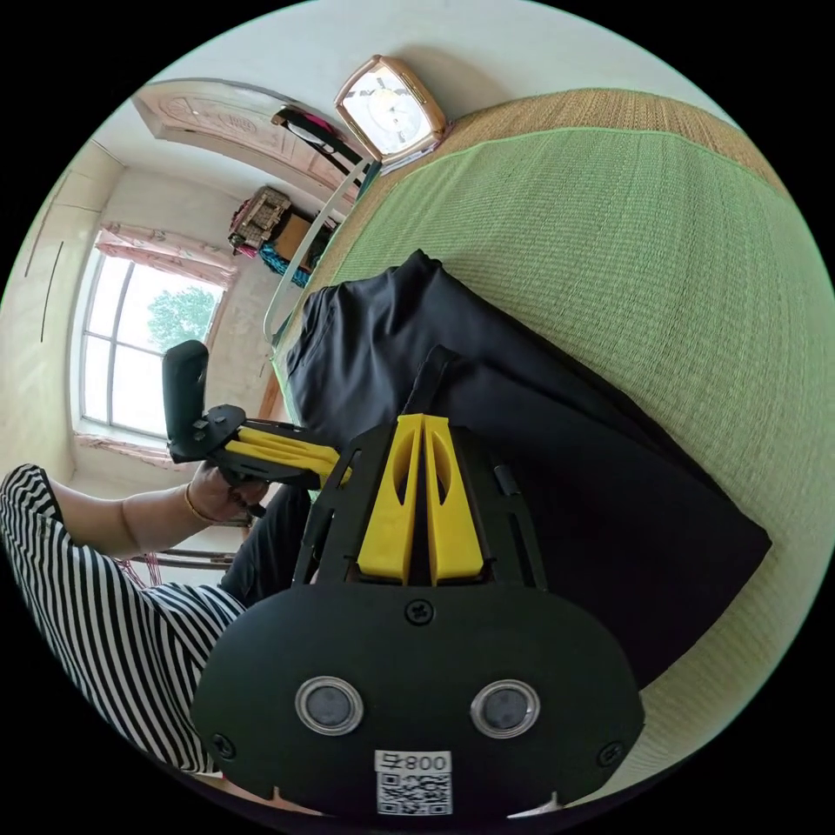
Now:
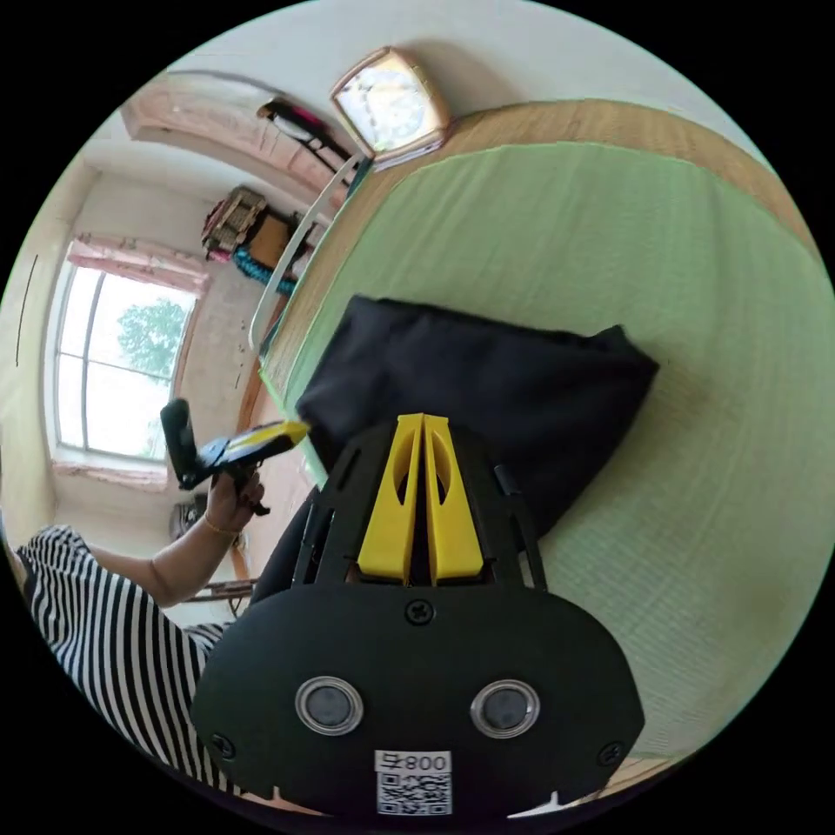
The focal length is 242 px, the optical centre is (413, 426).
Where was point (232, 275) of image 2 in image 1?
[259, 270]
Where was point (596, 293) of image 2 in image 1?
[537, 265]
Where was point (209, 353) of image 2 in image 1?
[235, 342]
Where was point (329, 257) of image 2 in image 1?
[336, 251]
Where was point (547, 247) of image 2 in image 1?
[500, 228]
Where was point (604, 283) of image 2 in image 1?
[547, 254]
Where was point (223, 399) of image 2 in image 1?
[248, 386]
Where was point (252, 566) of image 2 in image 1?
hidden
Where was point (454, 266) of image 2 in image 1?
hidden
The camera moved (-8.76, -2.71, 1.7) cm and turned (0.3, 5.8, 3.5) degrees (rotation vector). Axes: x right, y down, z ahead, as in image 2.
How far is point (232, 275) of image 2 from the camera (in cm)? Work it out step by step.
Match in image 1: (259, 270)
Lens distortion: too large to triangulate
Estimated depth ≈ 176.9 cm
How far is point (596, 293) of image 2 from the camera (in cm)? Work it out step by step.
Match in image 1: (537, 265)
Lens distortion: too large to triangulate
Estimated depth ≈ 17.2 cm
